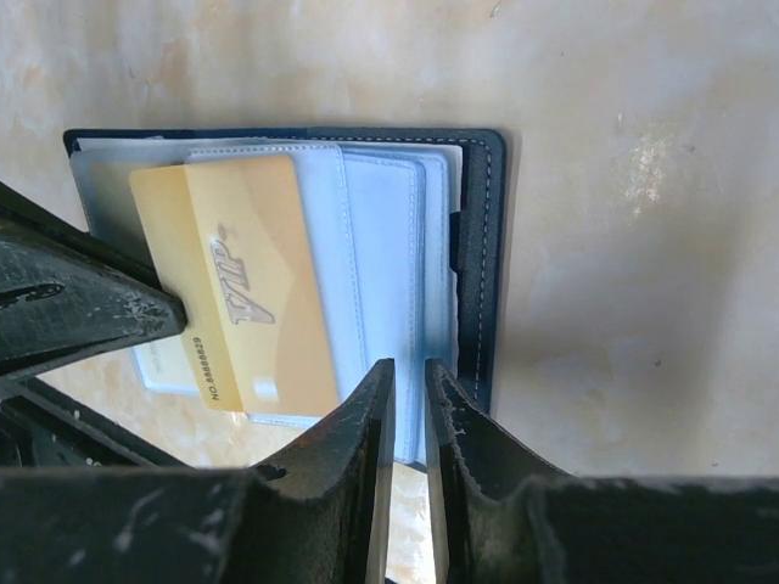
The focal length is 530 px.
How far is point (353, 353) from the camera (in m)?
0.159
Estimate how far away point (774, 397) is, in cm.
11.1
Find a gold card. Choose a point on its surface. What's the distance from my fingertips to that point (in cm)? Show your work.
Where the fingertips would meet: pixel (409, 368), depth ~ 14.9 cm
Gold card: pixel (217, 207), depth ~ 15.4 cm
Forward = object depth - fingertip depth = 15.4 - 14.9 = 0.5 cm
Right of the fingertips ~ -5.7 cm
Down from the fingertips ~ -4.6 cm
Distance = sqrt(forward**2 + right**2 + down**2) = sqrt(0.5**2 + (-5.7)**2 + (-4.6)**2) = 7.3 cm
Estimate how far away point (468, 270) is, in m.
0.140
